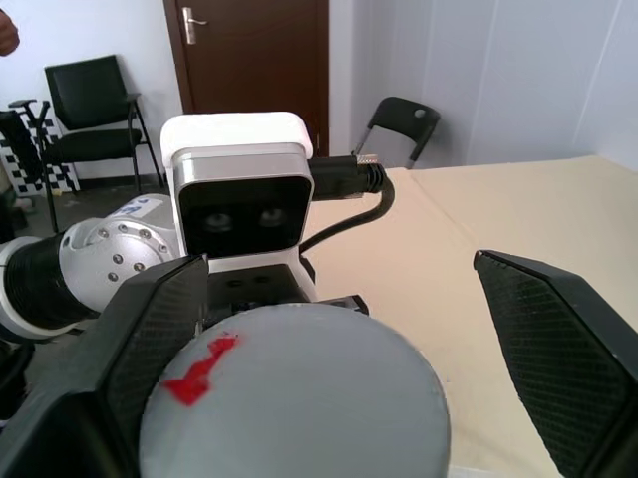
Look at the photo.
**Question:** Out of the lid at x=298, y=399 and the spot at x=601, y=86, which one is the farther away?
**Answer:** spot at x=601, y=86

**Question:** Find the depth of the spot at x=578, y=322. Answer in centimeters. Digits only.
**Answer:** 6.4

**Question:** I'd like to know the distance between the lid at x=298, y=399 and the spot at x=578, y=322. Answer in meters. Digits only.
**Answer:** 0.048

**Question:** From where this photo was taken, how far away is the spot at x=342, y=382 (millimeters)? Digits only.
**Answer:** 68

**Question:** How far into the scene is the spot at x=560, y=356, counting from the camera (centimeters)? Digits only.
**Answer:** 6.8

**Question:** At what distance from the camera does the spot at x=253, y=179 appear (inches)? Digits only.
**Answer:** 4.7

